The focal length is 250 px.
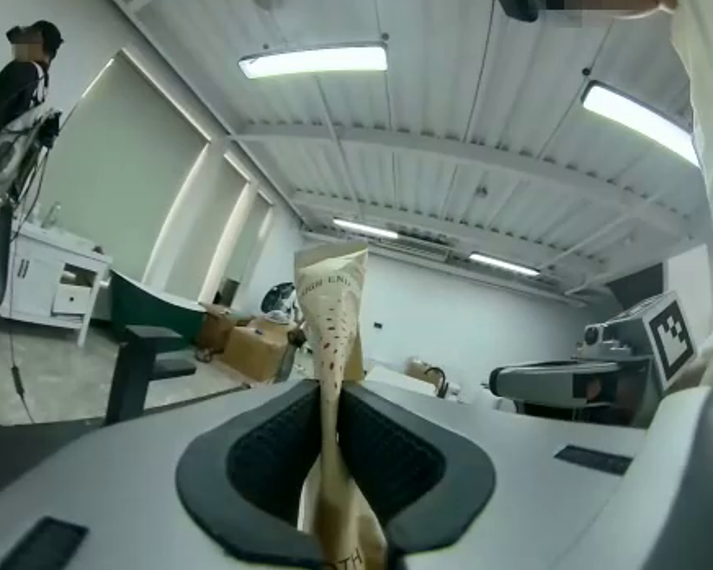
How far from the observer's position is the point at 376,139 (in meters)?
2.345

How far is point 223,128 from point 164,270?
2.199m

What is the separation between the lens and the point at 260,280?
4.768 meters

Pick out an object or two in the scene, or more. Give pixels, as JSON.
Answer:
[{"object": "packet", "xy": [332, 314]}]

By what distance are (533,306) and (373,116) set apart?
4.858 m

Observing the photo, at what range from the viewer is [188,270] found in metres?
3.149

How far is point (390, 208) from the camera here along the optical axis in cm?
417.9

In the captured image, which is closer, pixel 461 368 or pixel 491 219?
pixel 491 219

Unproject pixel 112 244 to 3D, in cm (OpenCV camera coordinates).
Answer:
(-267.8, -37.9, 194.3)

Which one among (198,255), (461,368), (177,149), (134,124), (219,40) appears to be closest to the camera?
(219,40)

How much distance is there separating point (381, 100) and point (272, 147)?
2.064 m

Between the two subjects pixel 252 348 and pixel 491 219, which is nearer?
pixel 252 348

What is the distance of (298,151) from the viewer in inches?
126.38

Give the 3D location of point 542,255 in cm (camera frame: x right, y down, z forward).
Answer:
(303.5, -40.7, 356.3)

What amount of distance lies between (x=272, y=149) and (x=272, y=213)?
145.5 centimetres

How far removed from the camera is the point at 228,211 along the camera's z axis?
3.575 metres

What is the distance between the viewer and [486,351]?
4.802 meters

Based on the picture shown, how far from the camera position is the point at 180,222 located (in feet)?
8.810
